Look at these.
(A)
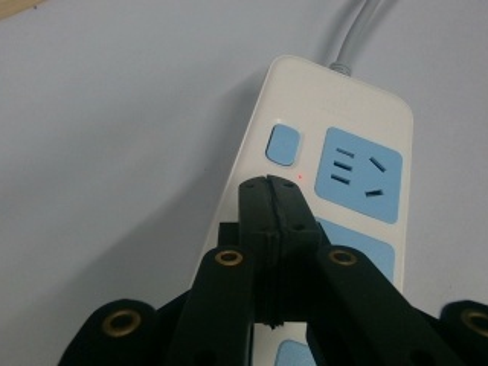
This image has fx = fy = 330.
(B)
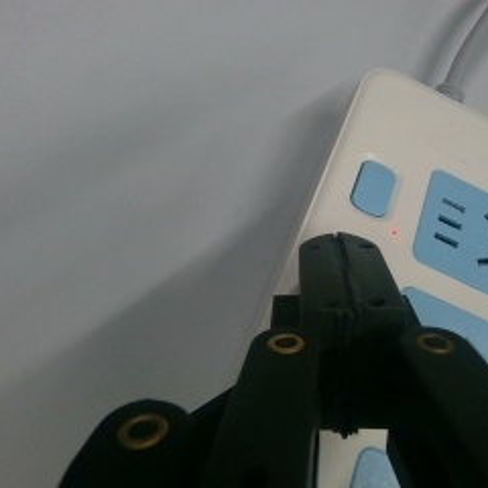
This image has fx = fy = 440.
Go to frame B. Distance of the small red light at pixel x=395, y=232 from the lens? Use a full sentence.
From the lens, the small red light at pixel x=395, y=232 is about 12.5 cm away.
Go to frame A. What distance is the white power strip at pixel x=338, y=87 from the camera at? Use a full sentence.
The white power strip at pixel x=338, y=87 lies at roughly 14.8 cm from the camera.
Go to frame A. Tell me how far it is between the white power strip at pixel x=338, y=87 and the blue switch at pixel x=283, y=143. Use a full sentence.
The straight-line distance between the white power strip at pixel x=338, y=87 and the blue switch at pixel x=283, y=143 is 4.3 cm.
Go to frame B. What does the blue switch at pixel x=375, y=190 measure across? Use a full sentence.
The width across the blue switch at pixel x=375, y=190 works out to 1.2 cm.
